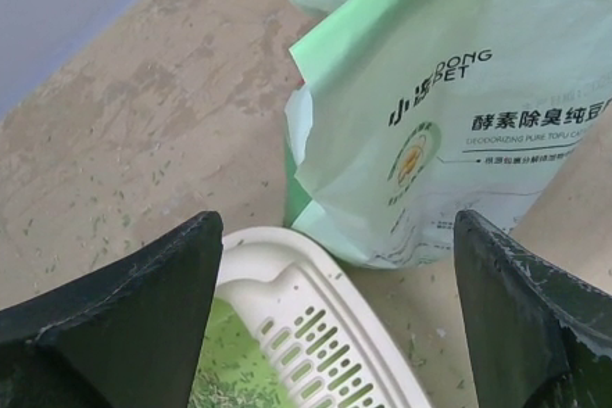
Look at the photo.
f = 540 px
How far laterally do the gripper fingers have to travel to be aligned with the litter box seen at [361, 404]? Answer: 0.2 inches right
Still short of the printed plastic bag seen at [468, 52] after the jaws advance 3 inches straight ahead? Answer: yep
does the tool need to go right to center on the printed plastic bag Answer: yep
How far is the litter box beyond where the jaws currently end, along the gripper axis? Answer: 0.6 inches
